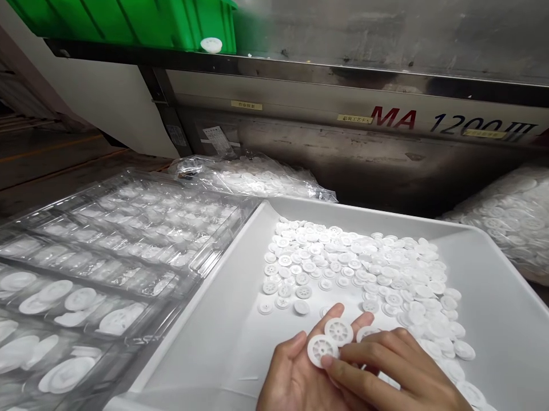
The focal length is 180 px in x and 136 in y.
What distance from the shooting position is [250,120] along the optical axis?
1.492 feet

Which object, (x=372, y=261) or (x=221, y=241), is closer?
(x=221, y=241)

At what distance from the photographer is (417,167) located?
43.0cm

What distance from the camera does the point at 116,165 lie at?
2.128 m

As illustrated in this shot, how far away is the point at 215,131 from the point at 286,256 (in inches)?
17.82

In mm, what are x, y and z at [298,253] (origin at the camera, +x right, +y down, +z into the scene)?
(52, 135, 383)

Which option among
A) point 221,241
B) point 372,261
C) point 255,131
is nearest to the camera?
point 221,241

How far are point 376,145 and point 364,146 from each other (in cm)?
2.7

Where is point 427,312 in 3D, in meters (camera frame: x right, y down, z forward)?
(0.262, 0.243, 0.289)

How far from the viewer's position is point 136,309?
230 mm

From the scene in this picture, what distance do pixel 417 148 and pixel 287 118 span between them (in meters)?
0.320

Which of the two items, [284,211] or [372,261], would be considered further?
[284,211]

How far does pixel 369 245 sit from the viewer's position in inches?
15.60

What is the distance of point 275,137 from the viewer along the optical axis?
1.557 ft

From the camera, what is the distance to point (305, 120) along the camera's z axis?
41.8 centimetres

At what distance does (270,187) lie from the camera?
422mm

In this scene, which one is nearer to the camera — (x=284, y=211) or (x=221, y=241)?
(x=221, y=241)

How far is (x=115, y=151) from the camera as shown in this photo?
7.266 ft

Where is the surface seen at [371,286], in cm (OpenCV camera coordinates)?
(18.2, 20.4, 32.9)

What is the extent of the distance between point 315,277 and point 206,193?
32.2 cm

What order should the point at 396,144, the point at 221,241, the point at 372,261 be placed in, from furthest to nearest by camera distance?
the point at 396,144, the point at 372,261, the point at 221,241

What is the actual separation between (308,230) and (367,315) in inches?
9.93

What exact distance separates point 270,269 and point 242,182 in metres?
0.248
